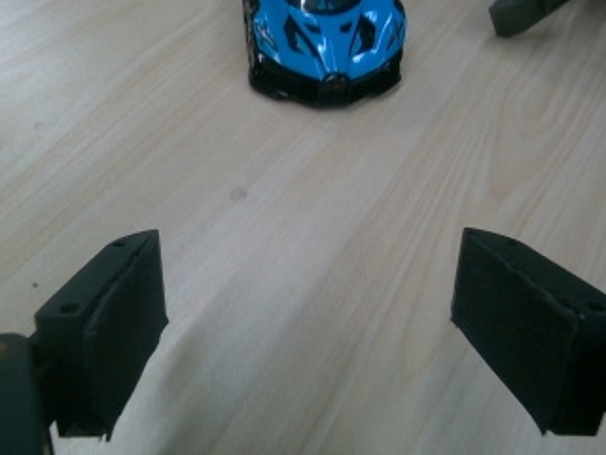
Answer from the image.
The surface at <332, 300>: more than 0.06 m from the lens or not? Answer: yes
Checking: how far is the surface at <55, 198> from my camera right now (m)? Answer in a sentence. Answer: From the lens, the surface at <55, 198> is about 0.139 m away.
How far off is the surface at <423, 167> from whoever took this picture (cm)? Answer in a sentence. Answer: The surface at <423, 167> appears at a camera distance of 16.8 cm.
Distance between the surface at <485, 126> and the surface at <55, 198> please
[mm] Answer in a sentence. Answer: The direct distance between the surface at <485, 126> and the surface at <55, 198> works out to 176 mm.
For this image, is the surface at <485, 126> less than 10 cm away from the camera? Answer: no
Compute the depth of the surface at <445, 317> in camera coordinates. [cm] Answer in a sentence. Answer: The estimated depth of the surface at <445, 317> from the camera is 13.9 cm.
